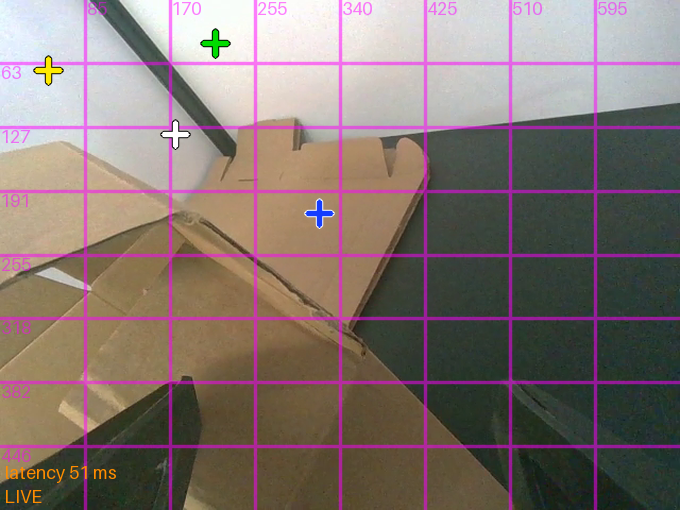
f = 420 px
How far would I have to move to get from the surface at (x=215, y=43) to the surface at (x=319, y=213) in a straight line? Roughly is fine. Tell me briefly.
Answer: Straight line: 36 cm.
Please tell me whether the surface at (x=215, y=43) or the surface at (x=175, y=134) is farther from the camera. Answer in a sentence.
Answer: The more distant is the surface at (x=175, y=134).
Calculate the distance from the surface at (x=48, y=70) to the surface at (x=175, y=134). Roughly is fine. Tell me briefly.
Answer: Roughly 24 cm in a straight line.
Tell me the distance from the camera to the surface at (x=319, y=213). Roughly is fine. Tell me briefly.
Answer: Close to 62 cm.
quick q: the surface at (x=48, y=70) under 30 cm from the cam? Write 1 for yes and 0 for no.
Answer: 0
